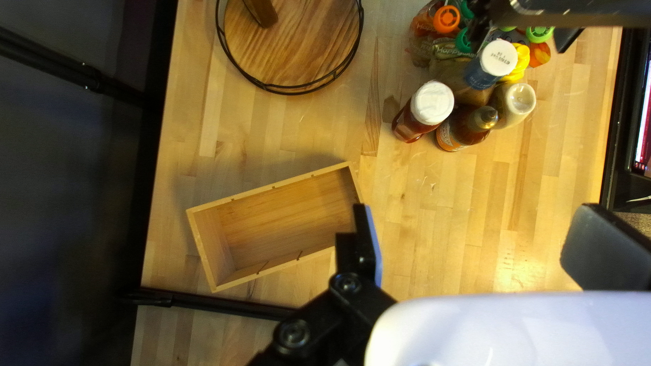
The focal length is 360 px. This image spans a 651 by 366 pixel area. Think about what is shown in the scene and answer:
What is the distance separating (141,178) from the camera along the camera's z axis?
2.670 ft

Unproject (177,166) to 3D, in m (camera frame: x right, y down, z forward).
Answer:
(-0.257, -0.041, 0.628)

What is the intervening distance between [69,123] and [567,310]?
0.751 m

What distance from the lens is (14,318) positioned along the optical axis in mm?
551

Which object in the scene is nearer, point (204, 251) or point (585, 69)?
point (204, 251)

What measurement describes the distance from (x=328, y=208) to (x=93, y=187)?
0.465 metres

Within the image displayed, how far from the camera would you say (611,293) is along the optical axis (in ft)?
0.269

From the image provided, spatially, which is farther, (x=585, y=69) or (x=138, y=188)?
(x=138, y=188)

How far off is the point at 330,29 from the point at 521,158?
1.281ft

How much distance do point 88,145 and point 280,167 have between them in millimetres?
373

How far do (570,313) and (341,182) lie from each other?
53.4 centimetres

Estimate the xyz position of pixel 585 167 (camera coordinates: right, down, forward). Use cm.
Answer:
(44.4, -3.7, 60.4)

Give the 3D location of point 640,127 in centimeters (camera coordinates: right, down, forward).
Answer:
(52.1, -10.2, 58.3)

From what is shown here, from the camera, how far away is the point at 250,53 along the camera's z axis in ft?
1.968

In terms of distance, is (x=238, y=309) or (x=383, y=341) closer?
(x=383, y=341)

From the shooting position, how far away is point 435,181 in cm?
61.2

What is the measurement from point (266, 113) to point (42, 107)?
1.159 ft

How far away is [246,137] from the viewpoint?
624 mm

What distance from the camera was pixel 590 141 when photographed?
60.3 centimetres

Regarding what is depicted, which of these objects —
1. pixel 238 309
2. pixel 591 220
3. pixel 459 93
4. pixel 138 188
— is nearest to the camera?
pixel 591 220

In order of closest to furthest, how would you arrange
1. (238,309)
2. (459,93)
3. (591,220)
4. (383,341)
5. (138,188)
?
(383,341), (591,220), (459,93), (238,309), (138,188)

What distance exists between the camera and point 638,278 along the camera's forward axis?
114 mm

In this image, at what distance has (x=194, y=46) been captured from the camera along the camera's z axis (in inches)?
24.66
